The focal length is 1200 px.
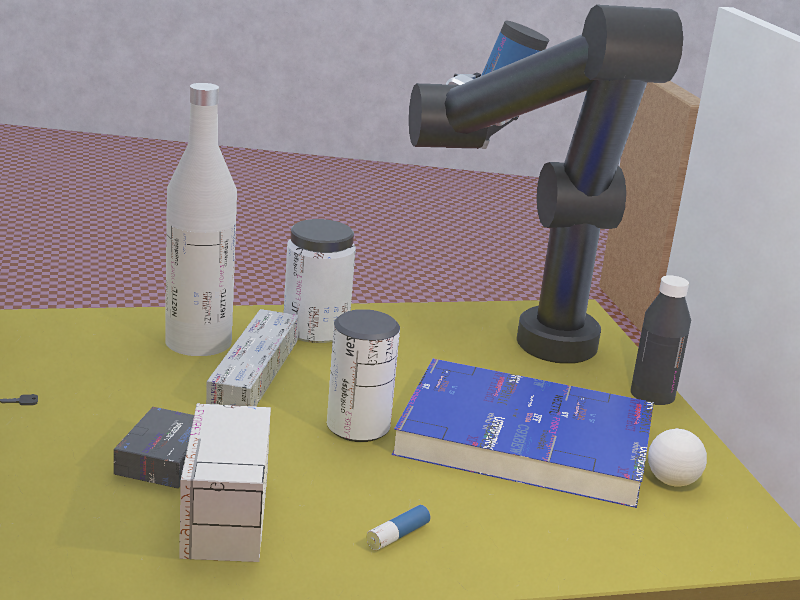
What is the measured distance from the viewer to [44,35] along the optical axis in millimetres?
4484

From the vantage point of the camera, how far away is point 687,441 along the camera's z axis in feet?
3.855

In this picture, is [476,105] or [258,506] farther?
[476,105]

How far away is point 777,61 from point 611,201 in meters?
0.247

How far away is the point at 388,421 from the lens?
123.1 centimetres

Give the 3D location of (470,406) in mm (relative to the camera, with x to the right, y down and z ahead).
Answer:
(73, 110, 1249)

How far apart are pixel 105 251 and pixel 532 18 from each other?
70.91 inches

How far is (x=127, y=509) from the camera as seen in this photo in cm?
108.2

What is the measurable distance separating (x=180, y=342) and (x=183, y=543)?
38.3 centimetres

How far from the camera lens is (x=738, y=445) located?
4.795 ft

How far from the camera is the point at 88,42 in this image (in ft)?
14.722

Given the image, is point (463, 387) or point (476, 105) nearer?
point (463, 387)

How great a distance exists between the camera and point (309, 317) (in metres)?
1.400

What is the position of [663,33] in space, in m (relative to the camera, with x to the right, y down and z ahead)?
(0.266, -0.269, 1.214)

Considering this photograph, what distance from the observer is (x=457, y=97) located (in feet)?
4.611

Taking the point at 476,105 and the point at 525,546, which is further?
the point at 476,105

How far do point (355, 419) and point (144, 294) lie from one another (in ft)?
7.311
